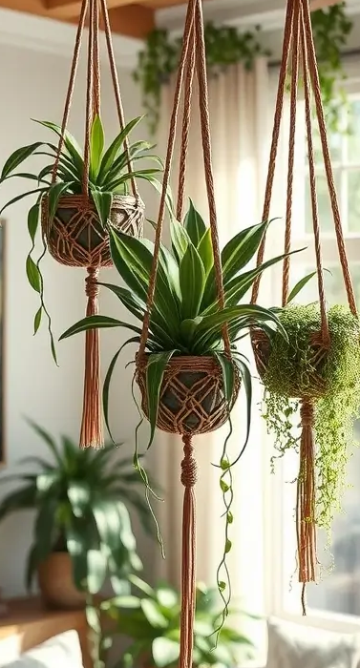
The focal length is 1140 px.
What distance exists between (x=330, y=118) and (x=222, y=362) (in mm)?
3486

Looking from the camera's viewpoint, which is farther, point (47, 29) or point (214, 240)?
point (47, 29)

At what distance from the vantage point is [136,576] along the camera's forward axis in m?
5.17

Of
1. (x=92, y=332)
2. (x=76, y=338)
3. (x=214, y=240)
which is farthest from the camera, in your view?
(x=76, y=338)

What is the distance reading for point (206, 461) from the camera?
4.99m

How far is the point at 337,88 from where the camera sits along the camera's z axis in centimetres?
472

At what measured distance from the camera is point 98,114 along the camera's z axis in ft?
6.02

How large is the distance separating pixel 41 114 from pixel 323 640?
2573 millimetres

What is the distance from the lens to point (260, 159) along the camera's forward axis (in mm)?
4932

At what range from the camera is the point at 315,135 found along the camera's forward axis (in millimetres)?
4674

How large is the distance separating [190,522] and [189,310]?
0.86 ft

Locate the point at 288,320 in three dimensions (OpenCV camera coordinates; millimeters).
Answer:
(146, -19, 1522)

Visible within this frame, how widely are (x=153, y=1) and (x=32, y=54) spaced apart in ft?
1.93

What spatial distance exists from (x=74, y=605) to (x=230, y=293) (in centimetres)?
359

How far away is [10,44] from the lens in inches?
194

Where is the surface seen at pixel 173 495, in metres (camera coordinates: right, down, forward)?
(-0.03, 0.74, 5.18)

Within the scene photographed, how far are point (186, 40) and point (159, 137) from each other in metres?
3.96

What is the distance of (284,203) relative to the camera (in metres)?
4.88

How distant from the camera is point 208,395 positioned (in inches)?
55.2

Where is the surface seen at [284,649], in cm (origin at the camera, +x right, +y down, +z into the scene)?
(41, 123, 439)

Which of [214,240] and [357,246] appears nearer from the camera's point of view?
[214,240]

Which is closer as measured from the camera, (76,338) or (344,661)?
(344,661)

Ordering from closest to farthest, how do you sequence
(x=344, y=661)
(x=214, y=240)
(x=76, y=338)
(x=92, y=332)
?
(x=214, y=240)
(x=92, y=332)
(x=344, y=661)
(x=76, y=338)
